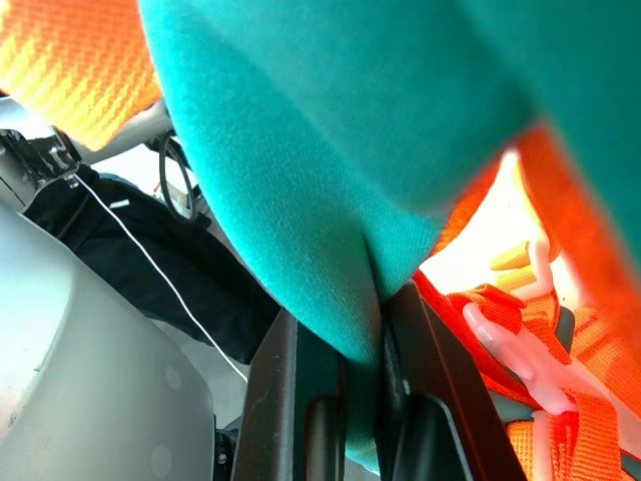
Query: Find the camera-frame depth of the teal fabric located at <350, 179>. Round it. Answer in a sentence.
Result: Its depth is about 6 cm.
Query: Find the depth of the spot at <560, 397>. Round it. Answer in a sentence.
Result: Its depth is about 12 cm.
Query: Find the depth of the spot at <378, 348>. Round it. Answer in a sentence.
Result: Its depth is about 7 cm.
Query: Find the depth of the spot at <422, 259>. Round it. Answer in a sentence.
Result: Its depth is about 7 cm.
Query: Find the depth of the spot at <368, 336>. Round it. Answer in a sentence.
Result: Its depth is about 7 cm.
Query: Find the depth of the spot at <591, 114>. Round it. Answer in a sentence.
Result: Its depth is about 7 cm.
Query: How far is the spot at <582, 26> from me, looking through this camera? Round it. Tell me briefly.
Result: Close to 6 cm.
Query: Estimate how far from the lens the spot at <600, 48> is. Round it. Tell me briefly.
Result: Maybe 7 cm.
